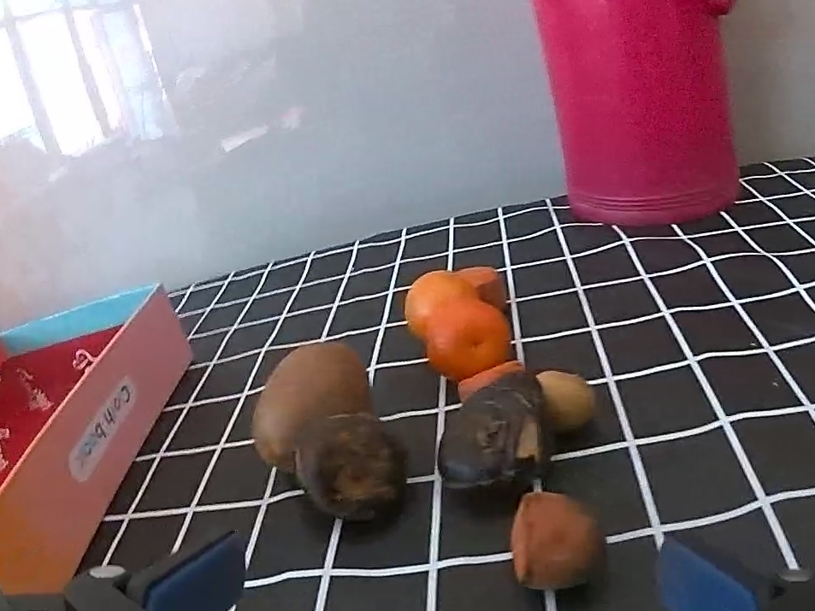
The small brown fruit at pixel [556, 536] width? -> 1.1 in.
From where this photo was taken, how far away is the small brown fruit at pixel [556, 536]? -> 7.1 in.
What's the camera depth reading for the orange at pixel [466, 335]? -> 11.3 in.
